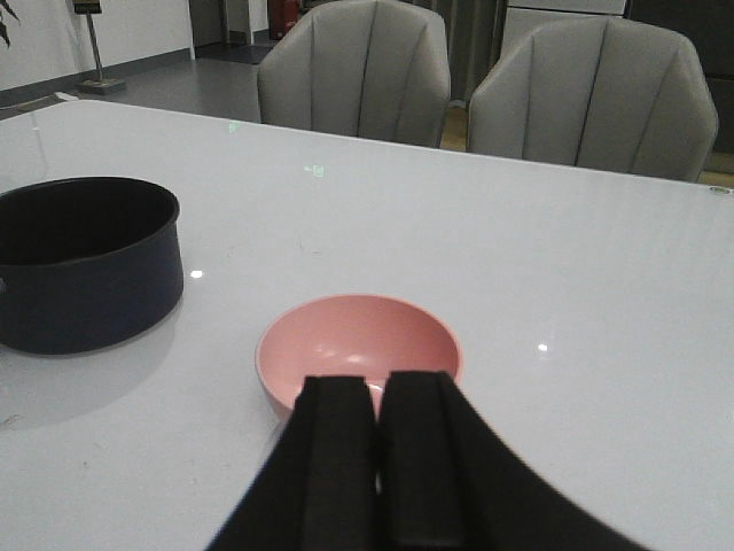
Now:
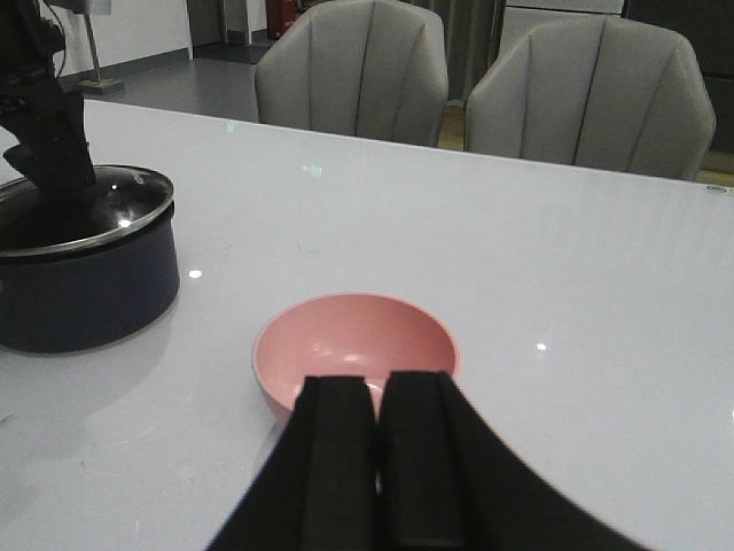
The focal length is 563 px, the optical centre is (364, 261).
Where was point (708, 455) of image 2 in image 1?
[710, 456]
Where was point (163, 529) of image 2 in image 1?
[166, 530]
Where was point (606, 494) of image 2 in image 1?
[608, 495]
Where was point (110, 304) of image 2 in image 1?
[113, 305]
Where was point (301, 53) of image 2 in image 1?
[303, 53]
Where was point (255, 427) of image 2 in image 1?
[257, 428]
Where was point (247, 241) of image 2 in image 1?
[249, 242]
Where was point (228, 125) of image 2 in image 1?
[230, 126]
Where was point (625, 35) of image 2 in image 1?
[627, 35]
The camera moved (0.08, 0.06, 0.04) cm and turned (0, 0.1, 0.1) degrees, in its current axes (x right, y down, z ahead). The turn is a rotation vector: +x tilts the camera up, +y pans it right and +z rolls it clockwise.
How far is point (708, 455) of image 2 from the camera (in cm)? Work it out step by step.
In image 1: (710, 456)
Lens distortion: small
With the camera's turn undone = (710, 456) rotated by (0, -0.1, -0.1) degrees = (709, 455)
Disparity in x = 709 - 708 = 1 px, too small to triangulate
Depth ≈ 37.5 cm
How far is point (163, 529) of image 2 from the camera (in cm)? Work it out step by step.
In image 1: (166, 530)
Lens distortion: small
With the camera's turn undone = (166, 530) rotated by (0, -0.1, -0.1) degrees = (165, 531)
Disparity in x = 165 - 163 = 2 px, too small to triangulate
Depth ≈ 31.4 cm
